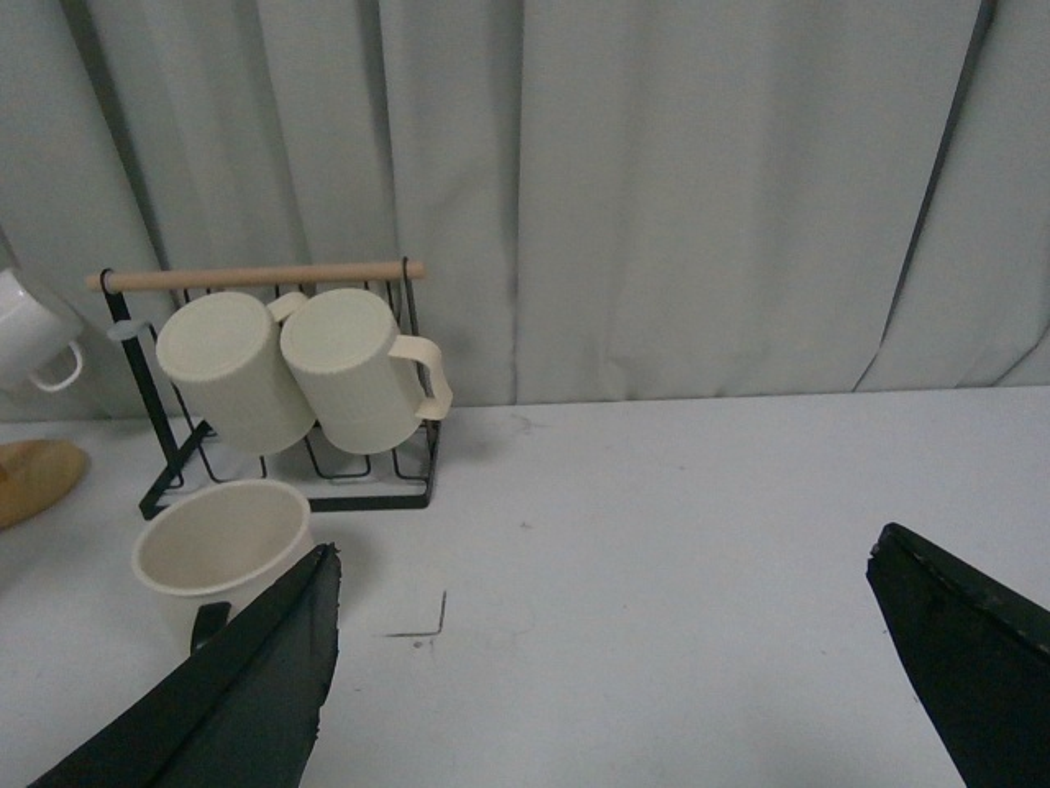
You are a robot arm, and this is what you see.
Input: I'm about to grab the cup at <348, 353>. How wide is it? Answer in a sentence.
Output: The cup at <348, 353> has a width of 84mm.
Input: depth from camera for the cup at <348, 353>
Answer in a sentence.
Output: The range from the camera to the cup at <348, 353> is 410mm.
